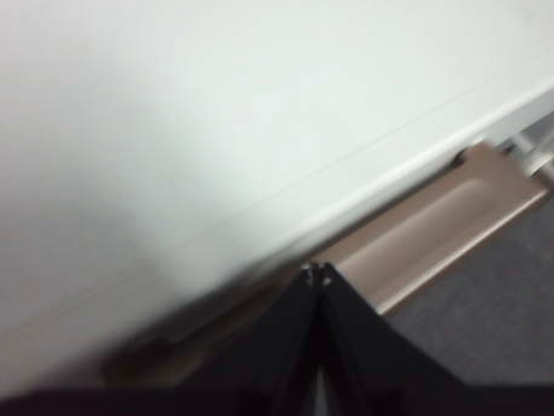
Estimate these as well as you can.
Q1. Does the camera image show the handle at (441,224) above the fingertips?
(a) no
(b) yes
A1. b

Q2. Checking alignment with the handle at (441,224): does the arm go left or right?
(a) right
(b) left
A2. a

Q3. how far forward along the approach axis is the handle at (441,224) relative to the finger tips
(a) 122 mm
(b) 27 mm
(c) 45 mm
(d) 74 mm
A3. c

